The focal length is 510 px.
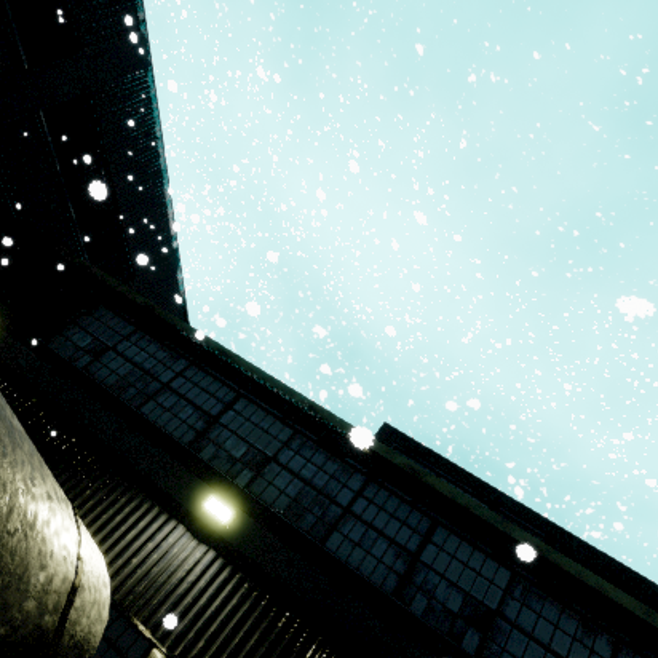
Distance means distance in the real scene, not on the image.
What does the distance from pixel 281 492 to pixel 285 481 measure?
0.20 meters

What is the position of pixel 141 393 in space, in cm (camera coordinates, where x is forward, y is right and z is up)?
(877, -337, -119)

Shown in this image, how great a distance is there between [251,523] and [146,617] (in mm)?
1843

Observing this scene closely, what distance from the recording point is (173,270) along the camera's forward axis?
2205 centimetres

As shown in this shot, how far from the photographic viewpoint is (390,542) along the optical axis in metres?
7.40

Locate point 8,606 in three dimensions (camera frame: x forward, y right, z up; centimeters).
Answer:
(299, -207, -180)

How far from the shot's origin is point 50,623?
11.6 ft

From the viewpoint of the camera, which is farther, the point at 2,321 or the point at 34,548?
the point at 2,321

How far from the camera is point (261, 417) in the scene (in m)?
8.71

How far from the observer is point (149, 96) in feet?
57.3

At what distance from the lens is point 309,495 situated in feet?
25.5

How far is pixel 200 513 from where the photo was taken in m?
7.20

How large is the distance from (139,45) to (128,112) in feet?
6.48

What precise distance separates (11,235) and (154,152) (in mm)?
8505

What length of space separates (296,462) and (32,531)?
5.31 metres

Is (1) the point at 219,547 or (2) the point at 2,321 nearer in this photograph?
(1) the point at 219,547

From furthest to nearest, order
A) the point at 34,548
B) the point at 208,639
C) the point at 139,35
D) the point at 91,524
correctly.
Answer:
the point at 139,35
the point at 91,524
the point at 208,639
the point at 34,548

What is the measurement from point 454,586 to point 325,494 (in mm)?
2240

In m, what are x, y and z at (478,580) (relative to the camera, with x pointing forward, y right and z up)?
(7.16, 2.09, -3.61)

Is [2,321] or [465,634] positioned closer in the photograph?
[465,634]

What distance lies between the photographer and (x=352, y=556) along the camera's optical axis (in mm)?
7174

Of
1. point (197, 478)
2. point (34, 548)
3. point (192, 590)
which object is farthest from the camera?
point (197, 478)

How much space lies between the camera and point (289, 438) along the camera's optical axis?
8.47m
